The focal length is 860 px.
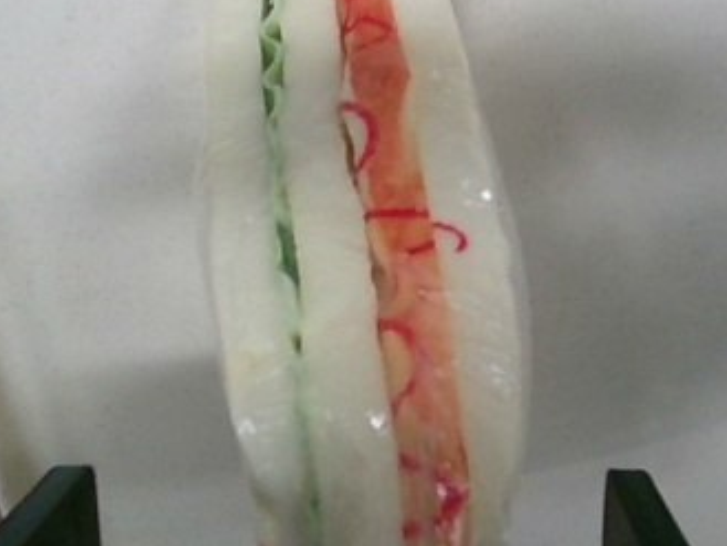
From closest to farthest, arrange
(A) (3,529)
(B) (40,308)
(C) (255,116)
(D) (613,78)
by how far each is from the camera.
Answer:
(A) (3,529), (C) (255,116), (D) (613,78), (B) (40,308)

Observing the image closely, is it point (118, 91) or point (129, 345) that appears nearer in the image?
point (118, 91)

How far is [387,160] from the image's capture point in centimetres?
14.9

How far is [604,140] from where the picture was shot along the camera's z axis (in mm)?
205

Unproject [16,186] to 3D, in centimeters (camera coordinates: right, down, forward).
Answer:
(-8.4, -2.1, 21.2)

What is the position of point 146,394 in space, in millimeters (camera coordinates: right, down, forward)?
(-56, 31, 231)

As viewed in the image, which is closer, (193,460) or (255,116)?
(255,116)

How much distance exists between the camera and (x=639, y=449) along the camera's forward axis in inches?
9.24

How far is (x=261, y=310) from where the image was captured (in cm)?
13.8

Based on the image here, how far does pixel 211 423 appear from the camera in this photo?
234 millimetres

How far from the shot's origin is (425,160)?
14.8 centimetres

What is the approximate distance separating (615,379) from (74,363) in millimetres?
142

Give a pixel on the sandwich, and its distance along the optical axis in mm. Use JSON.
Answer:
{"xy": [361, 286], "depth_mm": 139}

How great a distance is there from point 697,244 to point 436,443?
114 mm

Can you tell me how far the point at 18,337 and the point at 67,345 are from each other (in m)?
0.01

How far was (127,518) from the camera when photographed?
0.24 m

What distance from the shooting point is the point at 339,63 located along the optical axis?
16.2 cm

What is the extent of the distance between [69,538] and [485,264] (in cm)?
8.0
